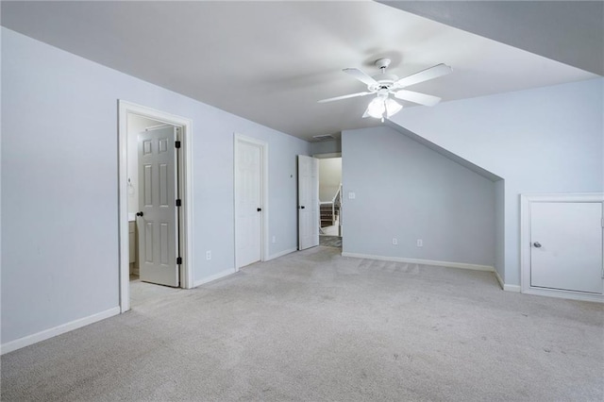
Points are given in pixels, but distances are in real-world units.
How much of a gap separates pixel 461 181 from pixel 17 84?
5.16 m

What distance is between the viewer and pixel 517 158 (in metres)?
3.32

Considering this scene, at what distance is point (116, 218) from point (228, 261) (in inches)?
68.5

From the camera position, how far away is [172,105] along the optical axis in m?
3.29

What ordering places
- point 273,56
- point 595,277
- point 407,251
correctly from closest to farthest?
point 273,56
point 595,277
point 407,251

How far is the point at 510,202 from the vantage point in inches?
132

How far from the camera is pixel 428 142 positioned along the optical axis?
4.02 m

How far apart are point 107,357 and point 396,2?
108 inches

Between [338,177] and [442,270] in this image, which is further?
[338,177]

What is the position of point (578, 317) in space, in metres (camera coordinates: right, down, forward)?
(2.56, 1.08, 2.59)

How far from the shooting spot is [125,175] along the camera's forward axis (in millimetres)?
2803

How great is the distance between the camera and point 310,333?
2.32 metres

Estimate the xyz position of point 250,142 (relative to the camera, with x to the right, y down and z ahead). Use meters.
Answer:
(-0.84, -0.97, 4.58)

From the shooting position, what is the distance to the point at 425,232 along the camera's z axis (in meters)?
4.64

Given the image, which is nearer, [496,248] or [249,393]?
[249,393]

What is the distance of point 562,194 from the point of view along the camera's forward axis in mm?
3098

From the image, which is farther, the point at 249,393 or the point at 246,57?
the point at 246,57

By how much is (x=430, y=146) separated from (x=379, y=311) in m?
2.73

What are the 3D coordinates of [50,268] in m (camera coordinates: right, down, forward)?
(-2.03, 0.54, 2.26)

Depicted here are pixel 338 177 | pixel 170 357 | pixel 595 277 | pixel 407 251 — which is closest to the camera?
pixel 170 357

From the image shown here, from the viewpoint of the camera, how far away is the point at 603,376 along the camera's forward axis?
1743mm

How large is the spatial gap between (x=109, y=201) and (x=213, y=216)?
1369 mm

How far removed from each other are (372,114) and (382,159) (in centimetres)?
226
